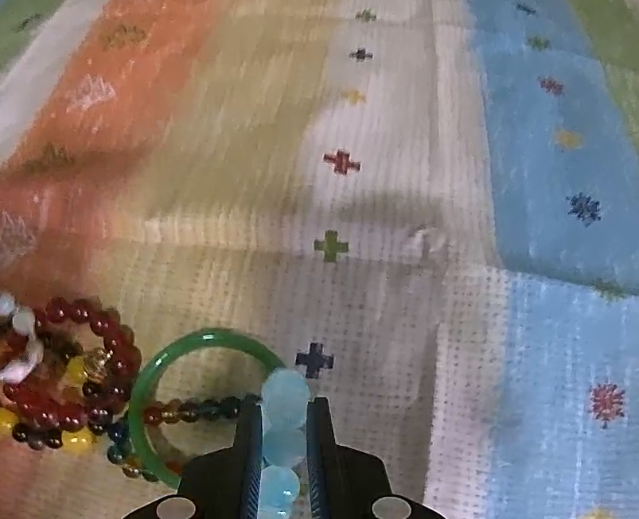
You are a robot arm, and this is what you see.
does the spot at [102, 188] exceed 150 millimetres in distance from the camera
Yep
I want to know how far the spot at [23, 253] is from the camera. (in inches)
9.6 inches
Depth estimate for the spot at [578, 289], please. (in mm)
217 millimetres
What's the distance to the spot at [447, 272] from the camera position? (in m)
0.223 metres
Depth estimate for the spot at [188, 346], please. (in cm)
21.2 centimetres
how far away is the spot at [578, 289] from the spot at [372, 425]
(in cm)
12.2 centimetres
